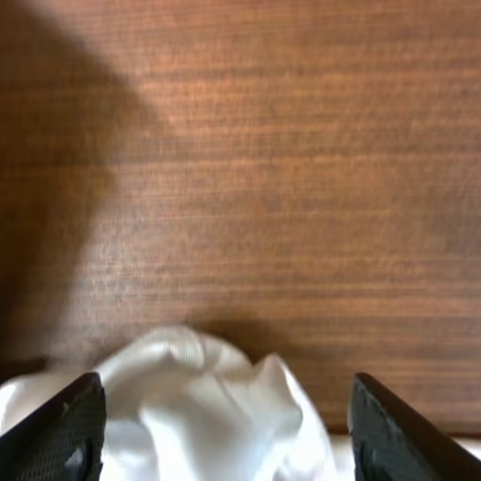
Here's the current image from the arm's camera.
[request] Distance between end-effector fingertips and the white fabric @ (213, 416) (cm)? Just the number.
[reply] 4.4
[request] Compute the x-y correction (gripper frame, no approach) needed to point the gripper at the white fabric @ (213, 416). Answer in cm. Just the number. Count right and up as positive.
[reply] [-0.4, -3.6]
